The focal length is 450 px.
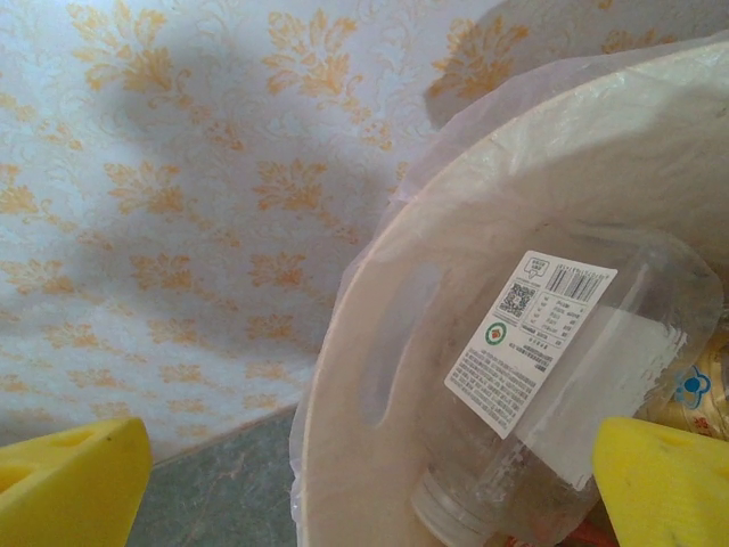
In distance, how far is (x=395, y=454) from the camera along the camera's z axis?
0.22 metres

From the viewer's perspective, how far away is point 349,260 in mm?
380

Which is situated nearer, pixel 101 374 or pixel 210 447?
pixel 101 374

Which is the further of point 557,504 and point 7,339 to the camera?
point 7,339

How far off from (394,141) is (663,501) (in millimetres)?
251

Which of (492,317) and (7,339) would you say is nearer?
(492,317)

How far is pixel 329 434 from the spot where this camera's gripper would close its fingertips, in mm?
103

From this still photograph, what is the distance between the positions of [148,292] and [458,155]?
0.992 feet

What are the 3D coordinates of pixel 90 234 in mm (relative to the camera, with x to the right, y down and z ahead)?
(-204, -26, 323)

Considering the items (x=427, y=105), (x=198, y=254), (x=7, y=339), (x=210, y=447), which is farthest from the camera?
(x=210, y=447)

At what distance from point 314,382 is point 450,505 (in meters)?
0.09

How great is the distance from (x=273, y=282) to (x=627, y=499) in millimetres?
339

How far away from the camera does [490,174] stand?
0.21 meters

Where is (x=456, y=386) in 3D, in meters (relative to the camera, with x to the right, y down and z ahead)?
(0.045, 0.060, 0.229)

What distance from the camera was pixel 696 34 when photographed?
25.5 centimetres

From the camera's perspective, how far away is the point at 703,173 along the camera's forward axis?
205mm

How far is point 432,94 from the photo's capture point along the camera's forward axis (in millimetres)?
266

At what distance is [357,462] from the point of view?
19.5 centimetres

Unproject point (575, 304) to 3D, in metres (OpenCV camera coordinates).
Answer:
(0.091, 0.015, 0.195)

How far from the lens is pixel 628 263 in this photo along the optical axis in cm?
19.0

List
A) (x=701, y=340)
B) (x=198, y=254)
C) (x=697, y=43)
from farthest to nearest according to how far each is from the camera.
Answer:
(x=198, y=254) → (x=701, y=340) → (x=697, y=43)

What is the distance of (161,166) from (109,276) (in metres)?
0.13

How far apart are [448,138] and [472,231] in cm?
5.2

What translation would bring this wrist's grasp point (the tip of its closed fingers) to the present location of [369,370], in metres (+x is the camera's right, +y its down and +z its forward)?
(0.000, 0.014, 0.122)

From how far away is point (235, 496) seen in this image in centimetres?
59.3

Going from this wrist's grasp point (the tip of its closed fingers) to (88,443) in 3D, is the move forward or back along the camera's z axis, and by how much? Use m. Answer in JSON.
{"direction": "back", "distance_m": 0.017}

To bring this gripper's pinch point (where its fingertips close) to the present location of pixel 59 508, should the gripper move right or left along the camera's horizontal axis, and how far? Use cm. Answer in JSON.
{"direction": "left", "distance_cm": 4.8}
